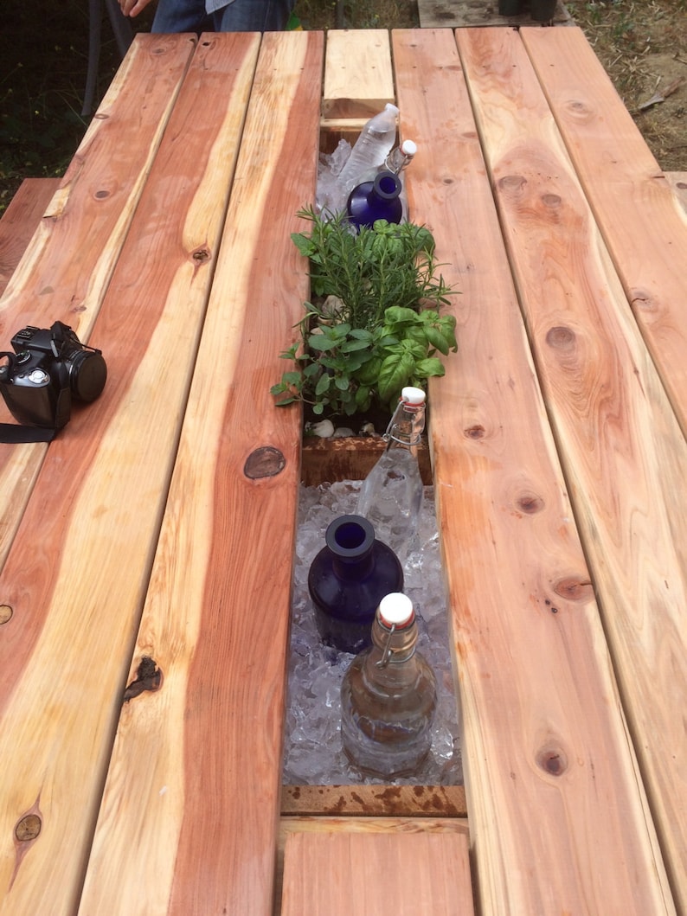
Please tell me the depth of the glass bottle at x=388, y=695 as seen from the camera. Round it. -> 0.97 m.
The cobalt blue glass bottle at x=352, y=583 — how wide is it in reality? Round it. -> 0.08 m.
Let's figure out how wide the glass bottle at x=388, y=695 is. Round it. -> 0.08 m.
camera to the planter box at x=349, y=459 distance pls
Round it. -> 1.19 m.
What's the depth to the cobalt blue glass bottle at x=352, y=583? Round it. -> 1.02 m.
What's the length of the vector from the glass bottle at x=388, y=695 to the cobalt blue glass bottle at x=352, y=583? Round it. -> 0.11 m.
